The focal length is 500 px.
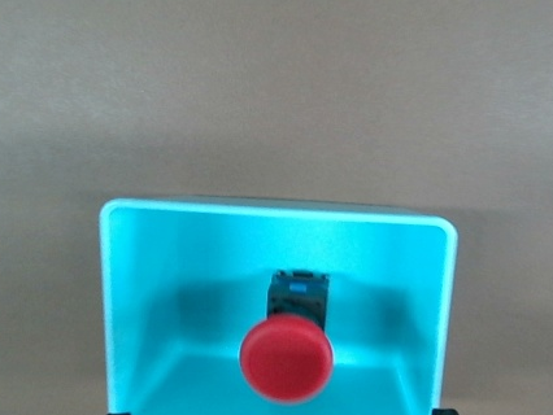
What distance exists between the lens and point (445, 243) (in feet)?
0.643

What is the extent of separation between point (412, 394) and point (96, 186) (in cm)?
20.2

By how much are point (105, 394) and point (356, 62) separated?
242mm

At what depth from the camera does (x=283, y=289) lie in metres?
0.246

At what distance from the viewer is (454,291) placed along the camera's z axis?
270mm

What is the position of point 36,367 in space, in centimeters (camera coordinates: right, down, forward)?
(-14.4, 9.7, 31.1)

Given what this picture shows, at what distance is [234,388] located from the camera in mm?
266

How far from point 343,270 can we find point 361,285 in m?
0.014

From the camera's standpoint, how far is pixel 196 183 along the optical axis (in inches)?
11.00

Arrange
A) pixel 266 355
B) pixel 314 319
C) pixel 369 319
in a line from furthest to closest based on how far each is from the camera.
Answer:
pixel 369 319
pixel 314 319
pixel 266 355

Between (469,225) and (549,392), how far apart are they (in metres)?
0.111

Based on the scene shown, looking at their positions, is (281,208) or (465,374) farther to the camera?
(465,374)

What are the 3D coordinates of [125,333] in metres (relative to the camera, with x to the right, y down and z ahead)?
(-0.069, 0.058, 0.234)

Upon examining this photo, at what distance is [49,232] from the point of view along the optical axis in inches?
11.63

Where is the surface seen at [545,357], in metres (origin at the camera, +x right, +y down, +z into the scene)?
(0.153, 0.085, 0.269)

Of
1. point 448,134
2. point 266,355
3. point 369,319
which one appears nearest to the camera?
point 266,355

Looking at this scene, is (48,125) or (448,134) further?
(48,125)

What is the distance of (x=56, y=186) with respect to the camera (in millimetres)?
290

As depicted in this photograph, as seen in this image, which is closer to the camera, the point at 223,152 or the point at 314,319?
the point at 314,319

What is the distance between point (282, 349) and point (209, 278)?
97 millimetres

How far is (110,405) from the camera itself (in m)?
0.229

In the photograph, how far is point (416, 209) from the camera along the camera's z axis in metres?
0.266

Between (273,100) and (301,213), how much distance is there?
3.17 inches
